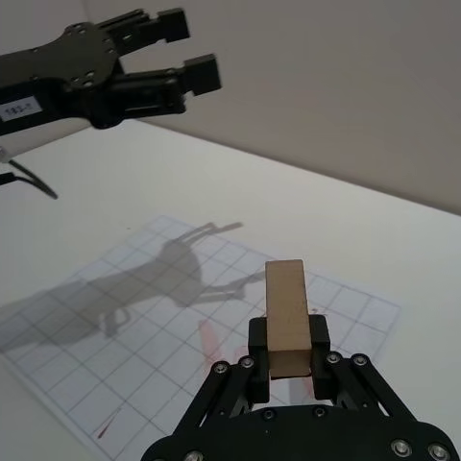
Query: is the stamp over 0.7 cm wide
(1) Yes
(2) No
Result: 1
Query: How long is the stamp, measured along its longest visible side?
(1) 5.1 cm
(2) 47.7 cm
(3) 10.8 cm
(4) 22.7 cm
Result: 1
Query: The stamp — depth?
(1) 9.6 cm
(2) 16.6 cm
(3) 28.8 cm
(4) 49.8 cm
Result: 2
